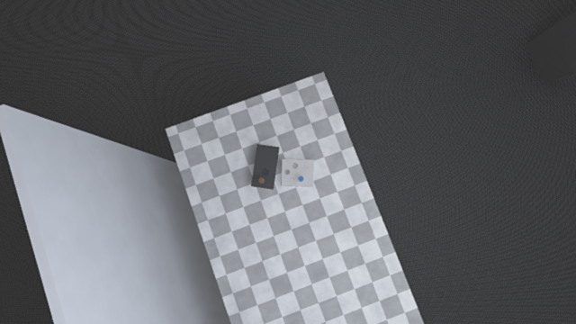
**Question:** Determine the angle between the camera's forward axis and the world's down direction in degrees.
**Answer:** Approx. 6 deg.

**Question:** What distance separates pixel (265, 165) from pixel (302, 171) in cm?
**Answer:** Approx. 12.0 centimetres.

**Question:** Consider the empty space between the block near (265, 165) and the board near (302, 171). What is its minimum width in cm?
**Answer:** Approx. 1.4 centimetres.

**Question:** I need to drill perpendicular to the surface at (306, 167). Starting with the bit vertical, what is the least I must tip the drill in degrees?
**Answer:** Approx. 0 deg.

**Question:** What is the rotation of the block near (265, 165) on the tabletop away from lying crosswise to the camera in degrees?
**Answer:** Approx. 82 deg.

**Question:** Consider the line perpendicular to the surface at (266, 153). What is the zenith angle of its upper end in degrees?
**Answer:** Approx. 0 deg.

